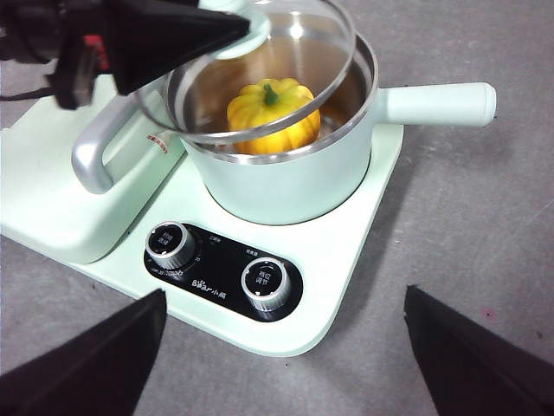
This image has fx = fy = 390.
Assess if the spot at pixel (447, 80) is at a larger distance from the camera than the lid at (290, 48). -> yes
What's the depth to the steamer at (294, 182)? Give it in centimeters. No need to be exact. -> Estimated at 27 centimeters.
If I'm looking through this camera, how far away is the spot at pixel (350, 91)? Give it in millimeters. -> 302 millimeters.
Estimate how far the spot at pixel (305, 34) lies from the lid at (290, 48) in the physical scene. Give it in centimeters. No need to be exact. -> 2 centimeters
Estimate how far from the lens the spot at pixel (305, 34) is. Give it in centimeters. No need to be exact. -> The spot at pixel (305, 34) sits about 31 centimeters away.
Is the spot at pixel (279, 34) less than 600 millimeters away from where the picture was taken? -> yes
